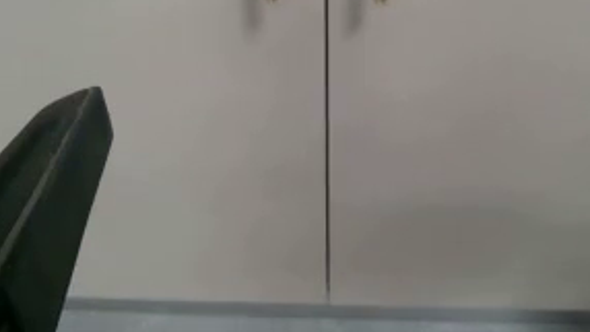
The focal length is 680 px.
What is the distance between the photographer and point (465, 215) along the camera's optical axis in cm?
69.3

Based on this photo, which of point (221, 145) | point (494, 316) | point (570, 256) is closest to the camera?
point (221, 145)

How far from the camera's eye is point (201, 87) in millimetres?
578

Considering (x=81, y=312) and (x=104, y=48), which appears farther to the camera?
(x=81, y=312)

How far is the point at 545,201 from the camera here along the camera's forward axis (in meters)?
0.674

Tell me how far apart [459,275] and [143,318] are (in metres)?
0.429

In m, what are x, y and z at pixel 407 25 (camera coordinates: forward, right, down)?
(0.525, 0.088, -0.111)

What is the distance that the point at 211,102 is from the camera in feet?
1.940

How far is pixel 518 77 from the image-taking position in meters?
0.560

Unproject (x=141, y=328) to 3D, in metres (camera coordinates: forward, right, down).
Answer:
(0.914, -0.207, 0.217)

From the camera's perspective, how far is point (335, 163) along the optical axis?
0.643 meters

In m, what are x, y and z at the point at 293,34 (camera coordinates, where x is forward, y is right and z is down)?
(0.534, -0.002, -0.106)

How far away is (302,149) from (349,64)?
0.107m

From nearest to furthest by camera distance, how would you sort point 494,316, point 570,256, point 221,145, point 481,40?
1. point 481,40
2. point 221,145
3. point 570,256
4. point 494,316

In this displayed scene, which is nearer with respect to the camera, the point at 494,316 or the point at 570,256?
the point at 570,256

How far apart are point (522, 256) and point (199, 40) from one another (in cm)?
43.7

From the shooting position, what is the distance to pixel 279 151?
2.073 ft

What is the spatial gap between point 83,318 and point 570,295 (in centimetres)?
62.9

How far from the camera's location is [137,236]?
73.2 cm

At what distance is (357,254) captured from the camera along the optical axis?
74.9 cm

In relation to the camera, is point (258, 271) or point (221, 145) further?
point (258, 271)

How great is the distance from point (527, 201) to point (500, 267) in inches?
4.52

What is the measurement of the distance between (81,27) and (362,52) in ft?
0.744
